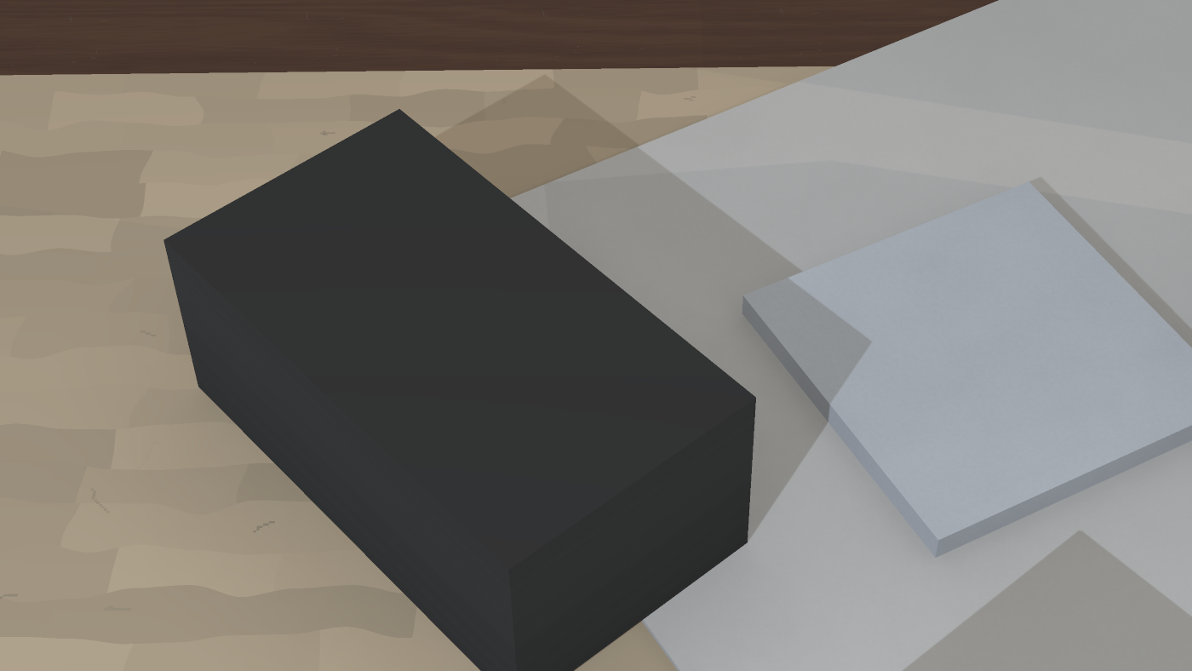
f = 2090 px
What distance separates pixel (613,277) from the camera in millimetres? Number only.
472
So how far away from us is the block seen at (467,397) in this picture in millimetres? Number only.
389
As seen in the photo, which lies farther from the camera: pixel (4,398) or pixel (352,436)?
pixel (4,398)
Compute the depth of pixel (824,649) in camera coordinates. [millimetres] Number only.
403
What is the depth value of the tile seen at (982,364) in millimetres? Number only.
444
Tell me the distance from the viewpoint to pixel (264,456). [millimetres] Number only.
440
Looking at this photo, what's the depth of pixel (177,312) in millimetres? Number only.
469
